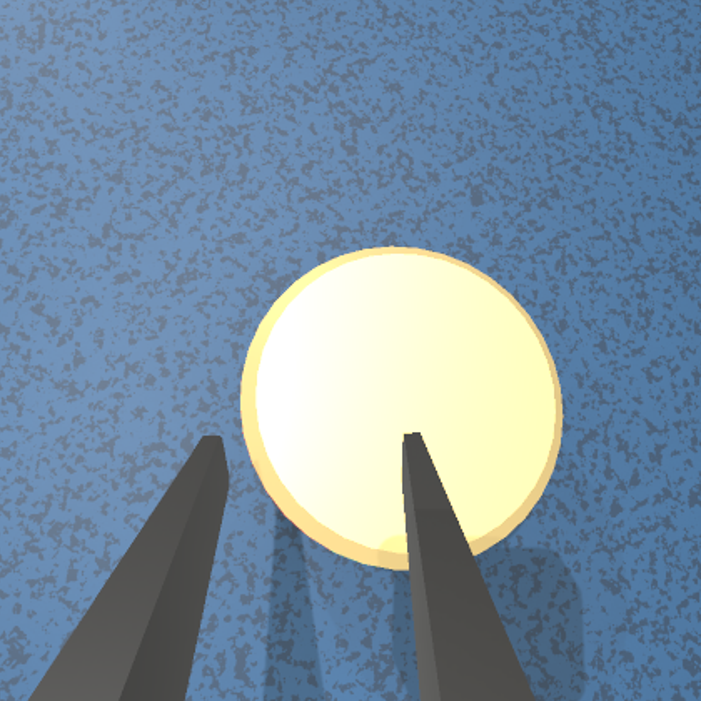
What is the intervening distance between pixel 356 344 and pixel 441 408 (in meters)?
0.027

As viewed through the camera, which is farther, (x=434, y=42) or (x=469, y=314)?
(x=434, y=42)

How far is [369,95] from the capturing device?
0.211 metres

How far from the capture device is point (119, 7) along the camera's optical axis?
0.684ft

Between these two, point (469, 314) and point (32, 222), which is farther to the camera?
point (32, 222)

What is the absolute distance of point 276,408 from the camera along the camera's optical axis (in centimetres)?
14.1

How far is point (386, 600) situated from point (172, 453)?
7.5 centimetres

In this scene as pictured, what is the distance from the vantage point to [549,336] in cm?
19.4

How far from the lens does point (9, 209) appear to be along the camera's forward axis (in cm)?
18.3

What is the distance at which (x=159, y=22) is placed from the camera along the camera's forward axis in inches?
8.21

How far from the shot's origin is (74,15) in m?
0.205

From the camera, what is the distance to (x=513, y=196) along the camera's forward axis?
0.207 m

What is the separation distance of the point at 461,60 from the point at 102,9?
0.130 m

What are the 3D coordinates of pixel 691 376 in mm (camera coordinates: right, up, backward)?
(116, -9, -196)

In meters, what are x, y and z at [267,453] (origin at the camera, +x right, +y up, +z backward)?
(-0.020, -0.025, -0.138)

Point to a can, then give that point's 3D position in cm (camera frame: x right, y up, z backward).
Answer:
[389, 378], at (1.0, -0.7, -14.7)

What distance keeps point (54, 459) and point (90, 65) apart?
0.439 feet
